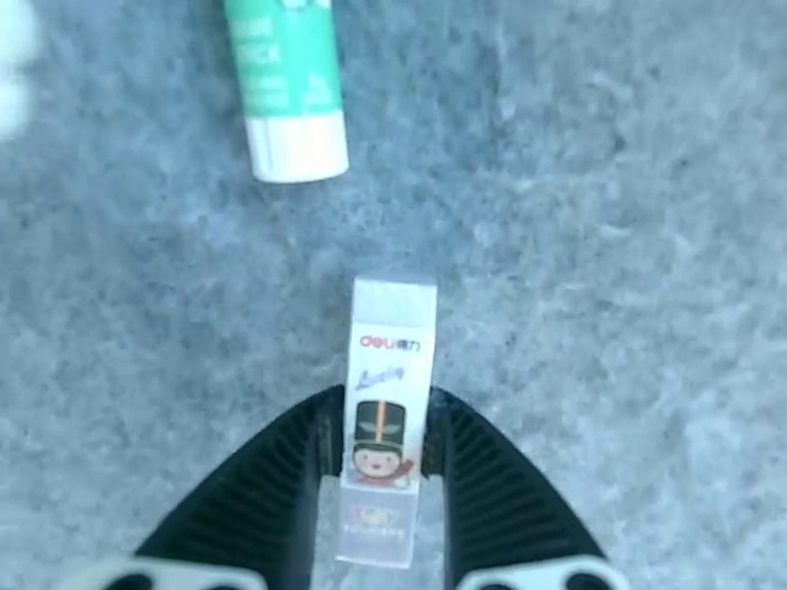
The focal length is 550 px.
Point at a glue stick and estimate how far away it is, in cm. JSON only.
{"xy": [282, 85], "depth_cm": 10.6}
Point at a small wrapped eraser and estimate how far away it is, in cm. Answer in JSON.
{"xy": [386, 407], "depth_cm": 11.9}
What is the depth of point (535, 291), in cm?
13.9
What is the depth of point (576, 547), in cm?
8.1
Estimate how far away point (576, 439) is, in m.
0.158
